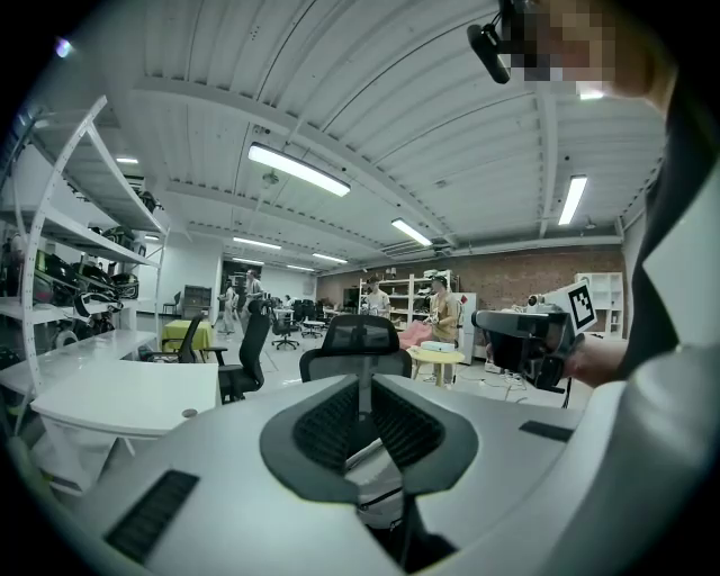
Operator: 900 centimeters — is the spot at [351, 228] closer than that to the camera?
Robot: Yes.
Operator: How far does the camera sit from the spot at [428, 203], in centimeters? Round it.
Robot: 258 centimeters.
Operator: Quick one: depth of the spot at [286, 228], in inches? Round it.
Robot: 155 inches.
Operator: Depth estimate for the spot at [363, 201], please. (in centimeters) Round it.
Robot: 277 centimeters.
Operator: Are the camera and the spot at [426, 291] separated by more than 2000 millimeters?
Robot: Yes.
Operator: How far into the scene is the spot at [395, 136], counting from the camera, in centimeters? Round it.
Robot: 143 centimeters.
